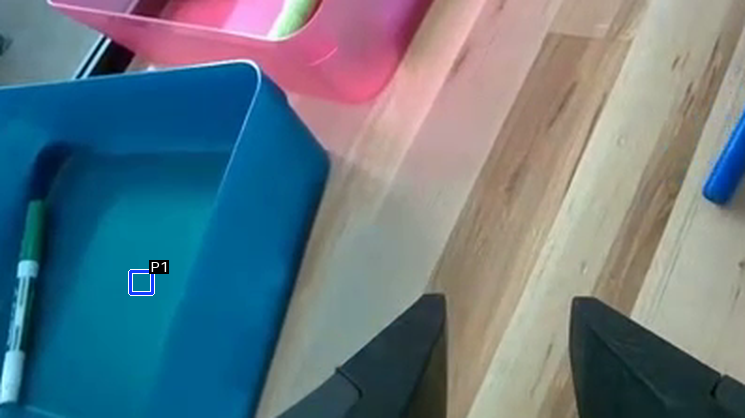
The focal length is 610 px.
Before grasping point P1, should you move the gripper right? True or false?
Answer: false
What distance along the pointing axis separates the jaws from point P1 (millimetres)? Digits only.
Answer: 216
